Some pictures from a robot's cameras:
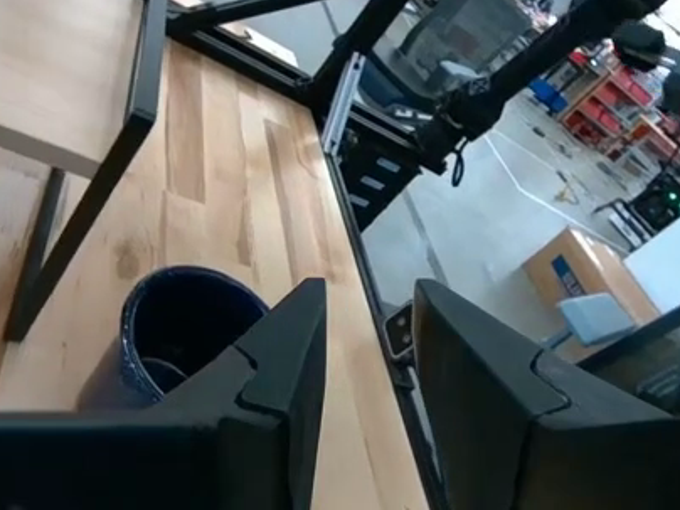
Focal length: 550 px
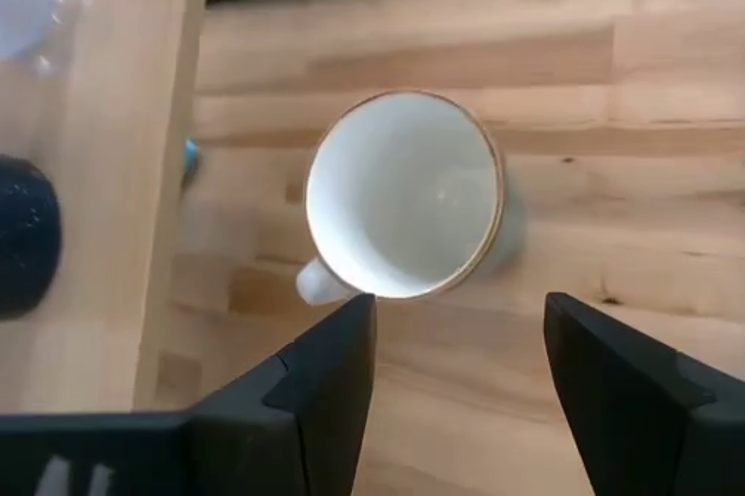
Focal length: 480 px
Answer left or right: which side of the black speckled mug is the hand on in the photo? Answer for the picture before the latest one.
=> right
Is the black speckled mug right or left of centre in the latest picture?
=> left
